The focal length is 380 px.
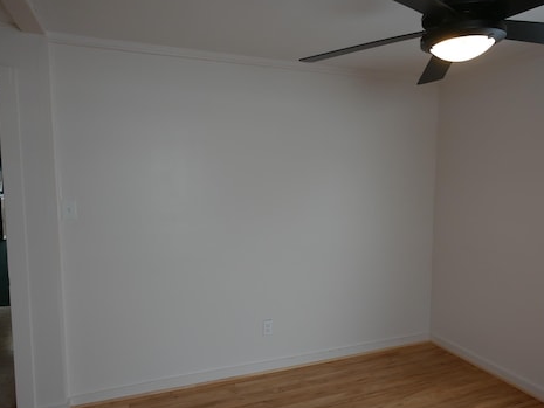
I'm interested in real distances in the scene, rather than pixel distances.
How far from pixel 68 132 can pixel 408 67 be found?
2.58m

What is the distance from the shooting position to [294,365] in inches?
124

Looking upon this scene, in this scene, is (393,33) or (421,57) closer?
(393,33)

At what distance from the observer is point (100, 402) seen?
8.73ft

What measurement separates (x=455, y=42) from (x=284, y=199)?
6.07 feet

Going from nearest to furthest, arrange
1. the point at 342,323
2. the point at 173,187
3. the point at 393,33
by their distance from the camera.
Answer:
the point at 393,33 → the point at 173,187 → the point at 342,323

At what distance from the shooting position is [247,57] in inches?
113

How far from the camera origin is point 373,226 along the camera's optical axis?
11.0 feet

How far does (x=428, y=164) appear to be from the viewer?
3.51 meters

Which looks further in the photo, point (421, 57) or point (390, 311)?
point (390, 311)

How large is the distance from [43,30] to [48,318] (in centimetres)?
177

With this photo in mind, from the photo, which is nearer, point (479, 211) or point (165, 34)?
point (165, 34)

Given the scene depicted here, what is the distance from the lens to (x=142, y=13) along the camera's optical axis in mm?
2178

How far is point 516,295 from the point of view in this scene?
278 centimetres

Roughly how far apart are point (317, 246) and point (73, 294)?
1.83 meters

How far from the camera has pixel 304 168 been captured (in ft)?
10.2

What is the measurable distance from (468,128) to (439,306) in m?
1.67

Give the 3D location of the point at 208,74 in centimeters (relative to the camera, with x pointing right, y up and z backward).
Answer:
(-45, 94, -282)

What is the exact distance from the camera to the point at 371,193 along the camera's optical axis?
3332 mm

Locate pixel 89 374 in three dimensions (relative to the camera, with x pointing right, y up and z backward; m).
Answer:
(-1.25, -1.18, -2.65)

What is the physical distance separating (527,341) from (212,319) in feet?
7.74

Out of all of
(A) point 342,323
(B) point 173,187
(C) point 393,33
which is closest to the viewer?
(C) point 393,33

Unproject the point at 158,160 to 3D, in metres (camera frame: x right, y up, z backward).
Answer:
(-0.80, 0.30, -2.74)
